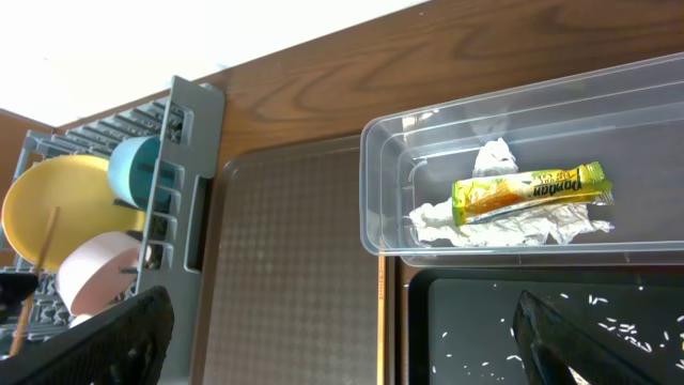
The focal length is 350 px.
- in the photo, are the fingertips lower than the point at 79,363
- No.
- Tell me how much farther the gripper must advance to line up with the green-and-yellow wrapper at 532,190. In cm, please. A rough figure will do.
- That'd be 22 centimetres.
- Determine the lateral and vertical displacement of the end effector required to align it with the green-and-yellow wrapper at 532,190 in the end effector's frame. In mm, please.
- It's 178 millimetres to the right and 61 millimetres down.
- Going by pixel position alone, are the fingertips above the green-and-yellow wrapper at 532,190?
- No.
